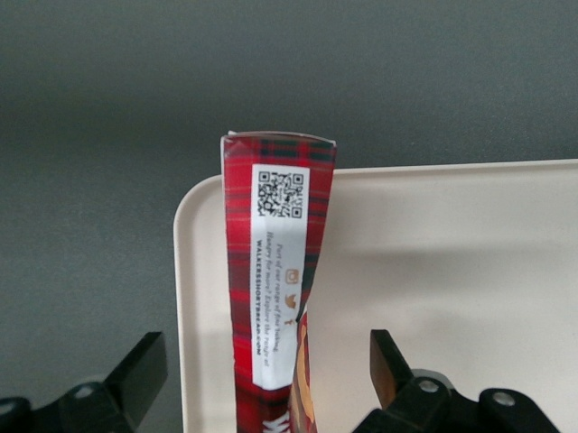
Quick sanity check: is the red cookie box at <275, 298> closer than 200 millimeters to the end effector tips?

yes

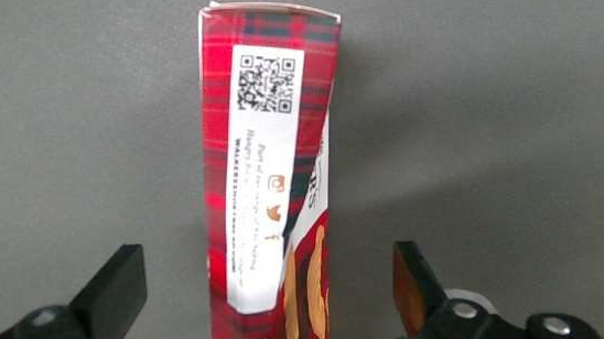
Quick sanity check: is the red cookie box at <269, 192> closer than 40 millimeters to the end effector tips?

no

